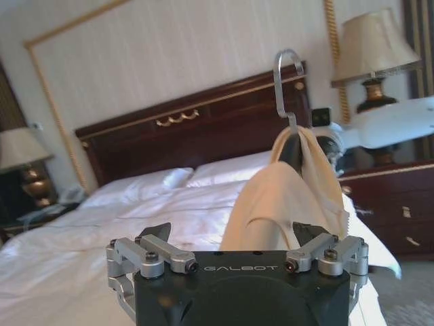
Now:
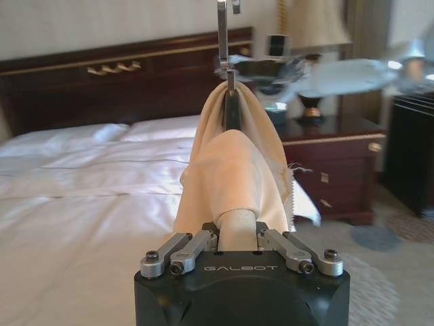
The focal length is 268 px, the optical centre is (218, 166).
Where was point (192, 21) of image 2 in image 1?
[245, 65]
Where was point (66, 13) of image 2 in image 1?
[137, 78]
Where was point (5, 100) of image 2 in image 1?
[94, 155]
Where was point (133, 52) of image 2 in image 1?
[193, 102]
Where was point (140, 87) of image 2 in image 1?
[201, 132]
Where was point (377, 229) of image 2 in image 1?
out of view
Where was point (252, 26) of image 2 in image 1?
[305, 60]
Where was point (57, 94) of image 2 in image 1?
[133, 146]
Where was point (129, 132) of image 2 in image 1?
[194, 177]
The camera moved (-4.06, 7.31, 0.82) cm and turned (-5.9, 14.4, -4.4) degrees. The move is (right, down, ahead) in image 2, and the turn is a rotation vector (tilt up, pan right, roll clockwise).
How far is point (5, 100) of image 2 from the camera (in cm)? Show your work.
In image 1: (94, 155)
Lens distortion: small
Corrected for the turn = (94, 155) rotated by (5.9, -14.4, 4.4) degrees = (0, 108)
Disparity in y = 108 − 100 = 8 px, too small to triangulate
Depth by eye ≈ 197.9 cm
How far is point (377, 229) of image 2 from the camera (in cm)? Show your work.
In image 1: out of view, so can't triangulate
Depth by eye ≈ 155.4 cm
